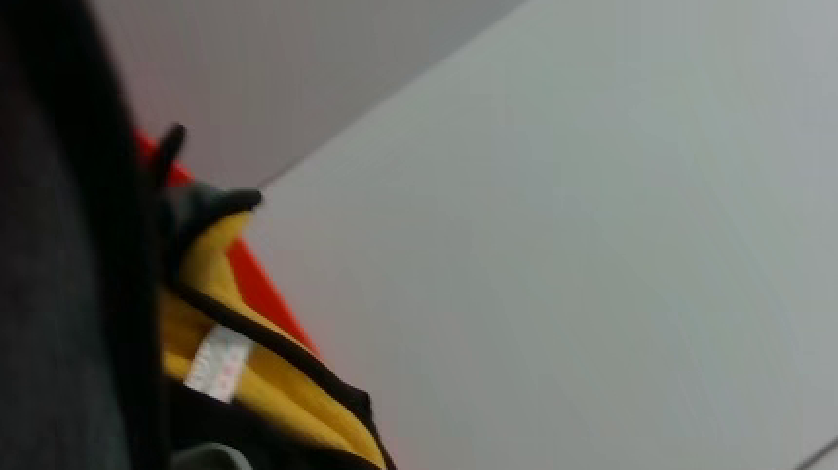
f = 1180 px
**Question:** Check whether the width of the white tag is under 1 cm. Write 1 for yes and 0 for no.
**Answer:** 0

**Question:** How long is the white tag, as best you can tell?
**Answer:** 3.1 cm

